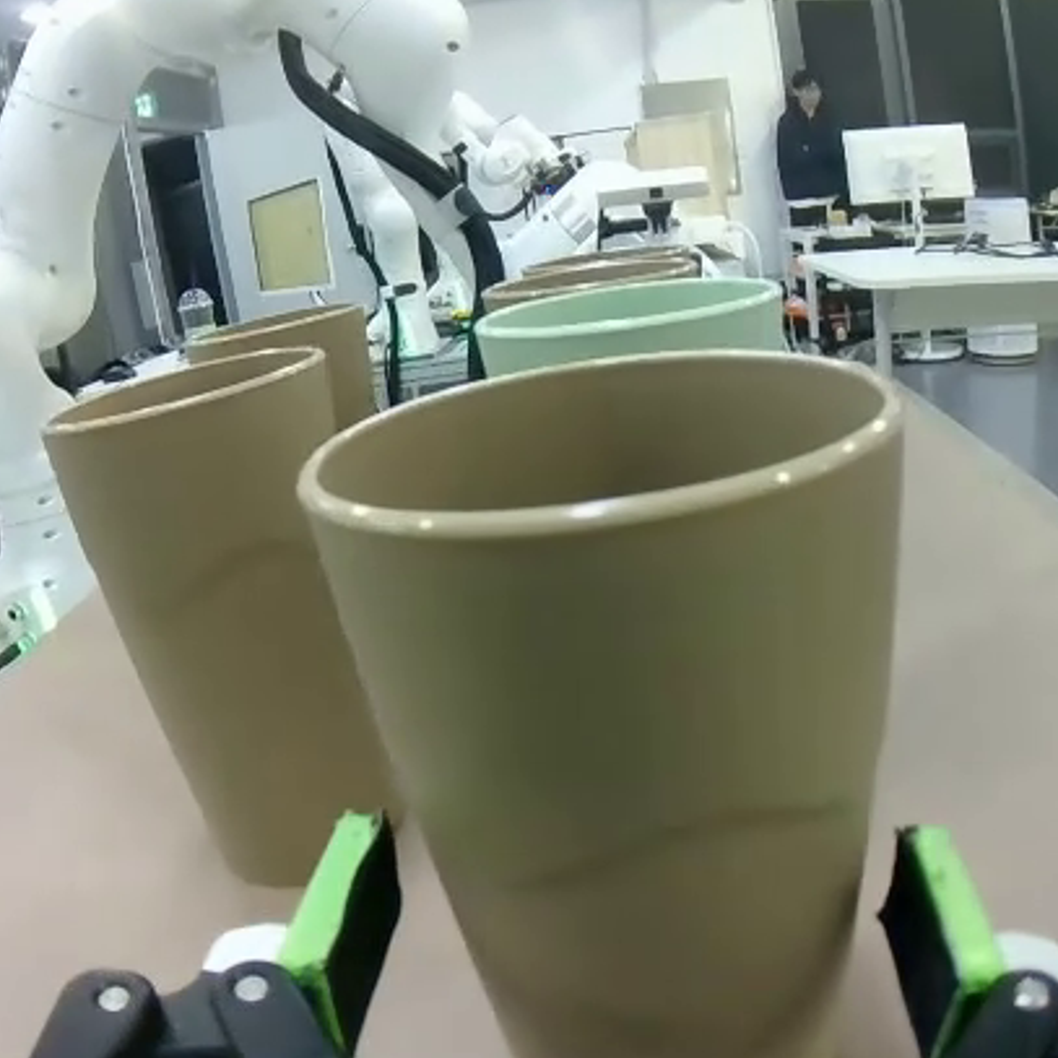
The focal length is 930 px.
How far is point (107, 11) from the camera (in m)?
0.606
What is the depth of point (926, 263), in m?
1.695
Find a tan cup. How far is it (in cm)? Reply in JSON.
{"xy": [586, 562], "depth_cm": 9.4}
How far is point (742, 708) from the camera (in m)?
0.103
